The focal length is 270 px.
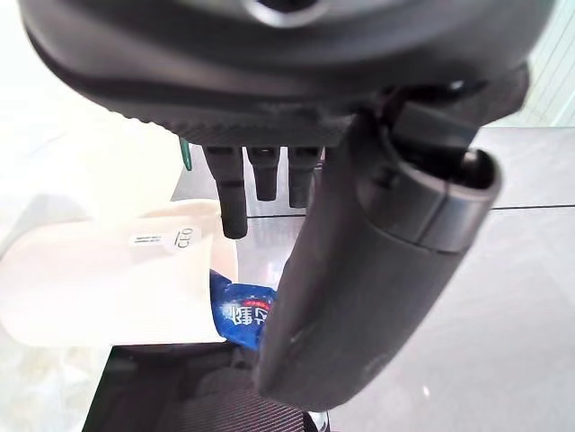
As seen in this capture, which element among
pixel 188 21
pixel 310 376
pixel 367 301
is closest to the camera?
pixel 188 21

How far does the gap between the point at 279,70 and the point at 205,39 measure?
1.2 cm

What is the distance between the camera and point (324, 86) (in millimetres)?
46

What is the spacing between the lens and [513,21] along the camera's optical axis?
0.128 ft

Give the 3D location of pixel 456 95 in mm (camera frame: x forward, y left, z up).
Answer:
(47, -29, 23)

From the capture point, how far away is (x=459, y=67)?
0.043m

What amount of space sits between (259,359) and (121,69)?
99mm

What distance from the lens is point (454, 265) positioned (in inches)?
2.27

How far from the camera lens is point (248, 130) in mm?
64

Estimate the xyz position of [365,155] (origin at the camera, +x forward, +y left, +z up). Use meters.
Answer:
(0.054, -0.015, 0.014)

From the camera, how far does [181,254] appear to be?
0.148m

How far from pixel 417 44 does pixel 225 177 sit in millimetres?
99

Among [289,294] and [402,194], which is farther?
[289,294]

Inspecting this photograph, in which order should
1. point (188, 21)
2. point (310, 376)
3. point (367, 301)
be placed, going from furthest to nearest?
point (310, 376), point (367, 301), point (188, 21)

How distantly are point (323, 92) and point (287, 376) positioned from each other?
0.280 ft

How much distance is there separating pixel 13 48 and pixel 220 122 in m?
0.242

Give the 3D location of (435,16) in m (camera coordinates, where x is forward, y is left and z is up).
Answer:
(0.039, -0.021, 0.030)

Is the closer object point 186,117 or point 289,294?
point 186,117

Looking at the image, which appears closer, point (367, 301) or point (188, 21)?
point (188, 21)

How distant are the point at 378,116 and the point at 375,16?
0.017 m

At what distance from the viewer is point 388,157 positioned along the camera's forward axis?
5.0cm

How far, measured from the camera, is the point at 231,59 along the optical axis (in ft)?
0.143

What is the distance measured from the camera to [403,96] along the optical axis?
48 millimetres
